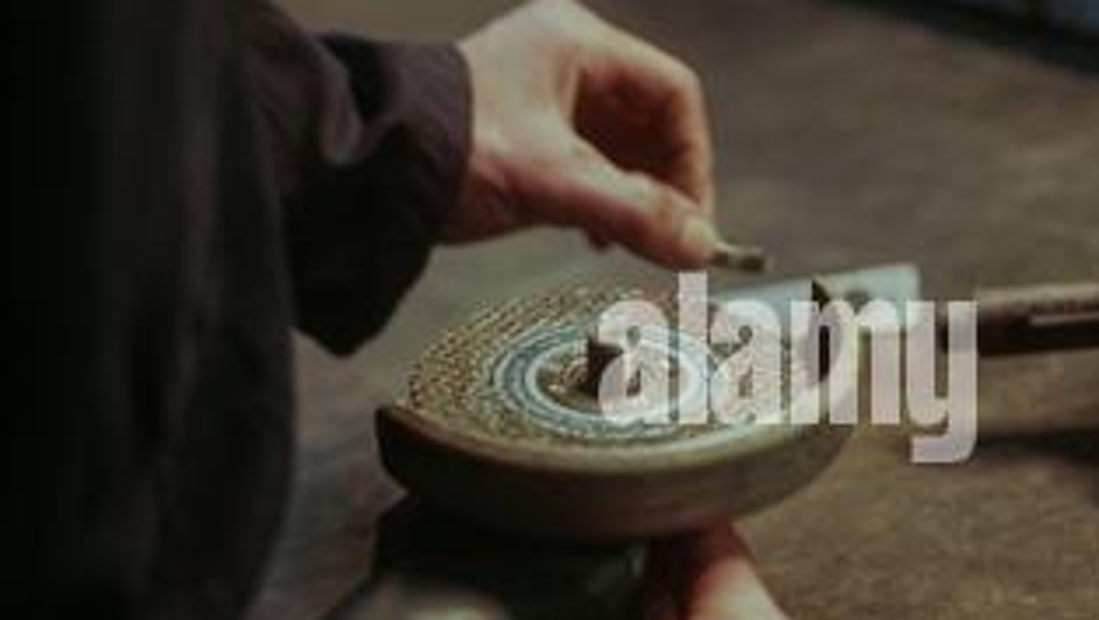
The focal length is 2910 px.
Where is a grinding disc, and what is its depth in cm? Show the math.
Location: (579, 450)
Endpoints: (379, 415), (841, 439)
Apparent size = sqrt((841 - 379)**2 + (439 - 415)**2) = 463 px
Physical size ~ 13.0 cm
Distance = focal length * physical size / apparent size = 2910 * 13.0 / 463 = 81.7 cm
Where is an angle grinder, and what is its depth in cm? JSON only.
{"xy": [523, 527], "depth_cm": 80.2}
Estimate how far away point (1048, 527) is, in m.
0.977
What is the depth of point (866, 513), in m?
1.007
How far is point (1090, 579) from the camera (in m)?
0.941
